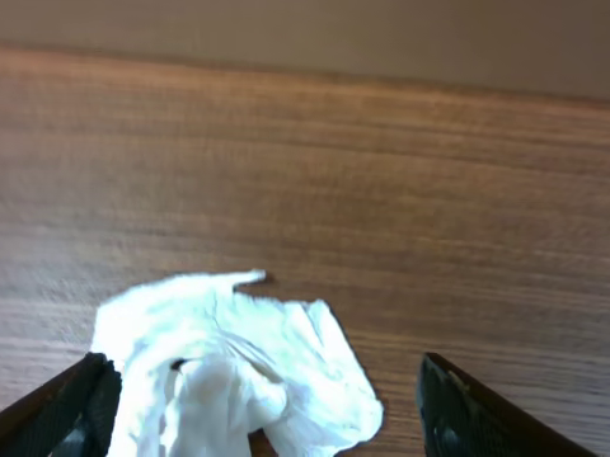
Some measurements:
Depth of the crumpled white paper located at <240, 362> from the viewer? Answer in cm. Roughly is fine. 14 cm
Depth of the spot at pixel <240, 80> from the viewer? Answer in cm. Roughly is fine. 17 cm
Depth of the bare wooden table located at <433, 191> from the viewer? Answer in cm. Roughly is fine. 16 cm
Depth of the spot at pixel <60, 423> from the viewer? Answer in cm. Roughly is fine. 7 cm
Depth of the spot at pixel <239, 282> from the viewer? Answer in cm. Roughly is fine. 14 cm
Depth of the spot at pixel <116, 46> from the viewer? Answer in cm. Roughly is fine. 16 cm
